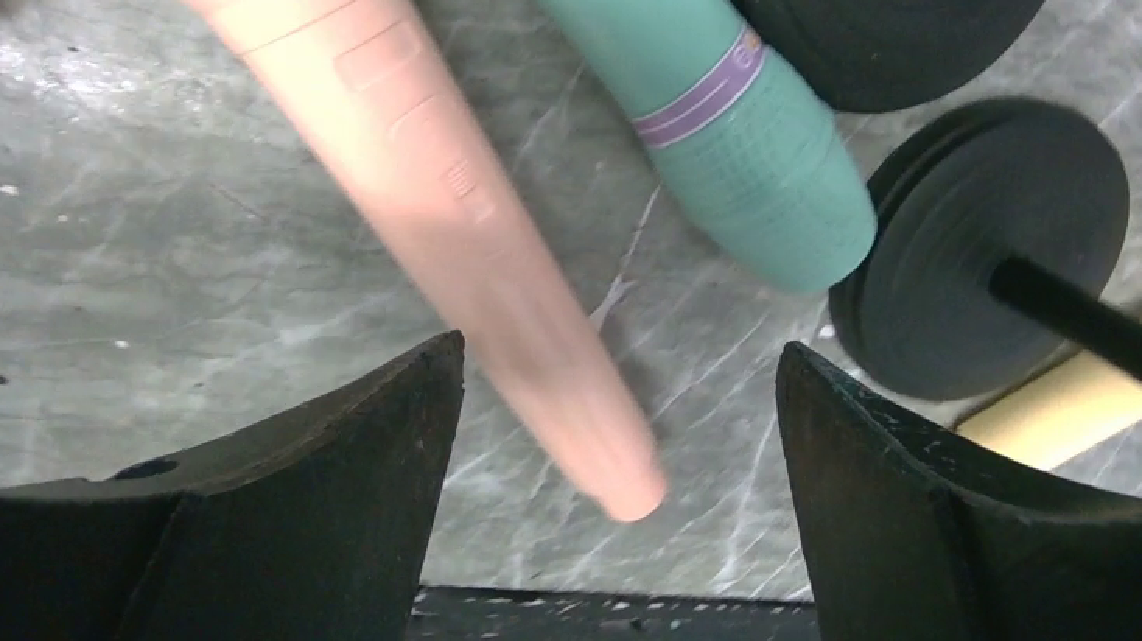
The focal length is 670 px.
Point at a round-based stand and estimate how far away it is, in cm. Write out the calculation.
Pixel: (1002, 185)
Opposite edges: (930, 399), (1035, 101)
Apparent size = √((1035 - 930)² + (399 - 101)²) = 316 px
Real size ≈ 11.2 cm
Depth = focal length · real size / apparent size = 670 · 11.2 / 316 = 23.7 cm
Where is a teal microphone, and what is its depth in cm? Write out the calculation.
Pixel: (741, 139)
Opposite edges: (620, 107), (738, 16)
Apparent size = √((738 - 620)² + (107 - 16)²) = 149 px
Real size ≈ 3.4 cm
Depth = focal length · real size / apparent size = 670 · 3.4 / 149 = 15.3 cm
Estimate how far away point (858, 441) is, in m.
0.09
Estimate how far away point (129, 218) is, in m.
0.16
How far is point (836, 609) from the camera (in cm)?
10.2
